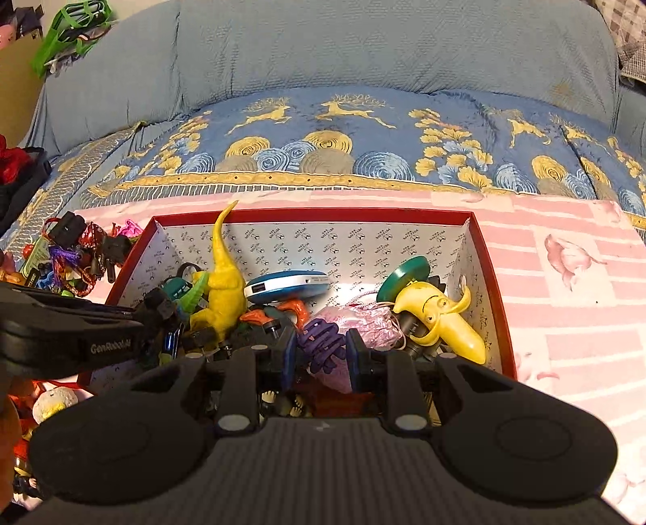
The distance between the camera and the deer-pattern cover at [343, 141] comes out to 498mm.
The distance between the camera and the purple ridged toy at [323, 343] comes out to 138mm.
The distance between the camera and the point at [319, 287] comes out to 264mm.
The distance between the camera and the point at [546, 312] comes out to 266mm.
